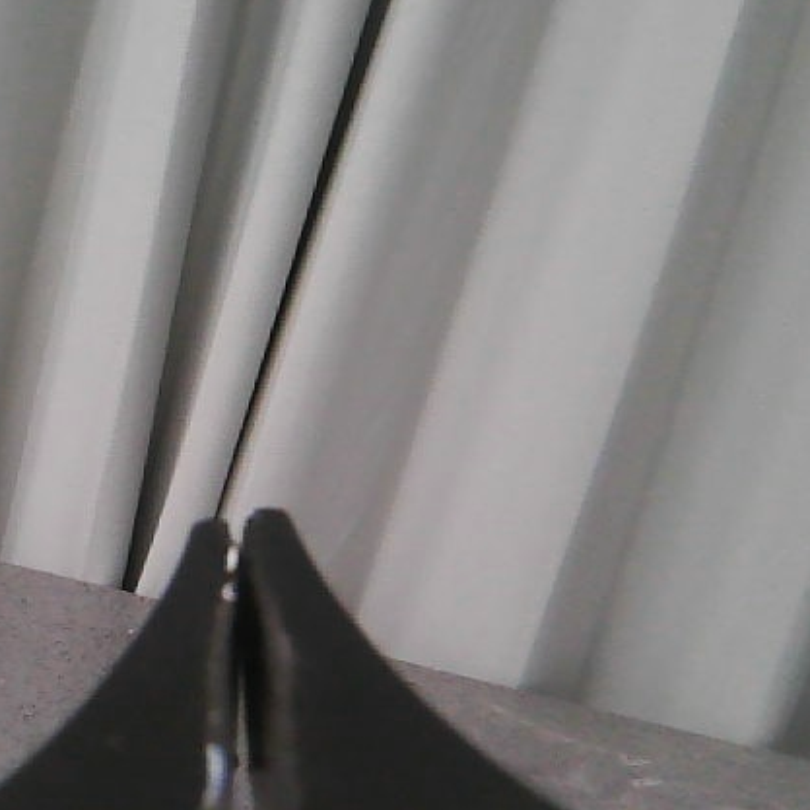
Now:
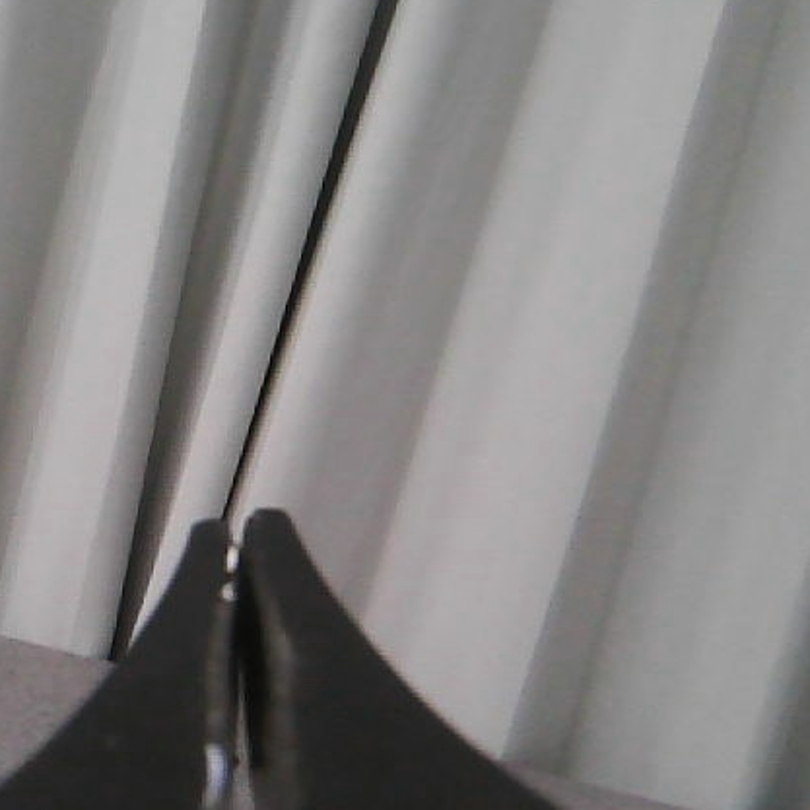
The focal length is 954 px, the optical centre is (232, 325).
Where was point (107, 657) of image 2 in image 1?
[120, 587]
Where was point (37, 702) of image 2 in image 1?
[49, 632]
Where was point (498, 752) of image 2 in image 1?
[513, 682]
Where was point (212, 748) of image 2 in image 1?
on the gripper
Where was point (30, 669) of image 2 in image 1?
[41, 599]
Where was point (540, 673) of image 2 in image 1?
[559, 604]
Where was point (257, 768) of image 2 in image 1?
on the gripper
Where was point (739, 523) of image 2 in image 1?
[768, 455]
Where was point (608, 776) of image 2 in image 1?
[625, 705]
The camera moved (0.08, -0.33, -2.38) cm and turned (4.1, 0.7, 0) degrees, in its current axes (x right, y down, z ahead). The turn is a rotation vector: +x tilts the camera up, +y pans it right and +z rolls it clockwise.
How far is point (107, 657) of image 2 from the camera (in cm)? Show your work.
Match in image 1: (120, 587)
Lens distortion: small
Corrected for the turn = (120, 587) rotated by (-4.1, -0.7, 0) degrees = (105, 662)
Disparity in y = 662 - 657 = 5 px, too small to triangulate
Depth ≈ 71.3 cm
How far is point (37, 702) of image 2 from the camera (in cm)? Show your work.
Match in image 1: (49, 632)
Lens distortion: small
Corrected for the turn = (49, 632) rotated by (-4.1, -0.7, 0) degrees = (32, 710)
Disparity in y = 710 - 702 = 8 px, too small to triangulate
Depth ≈ 62.6 cm
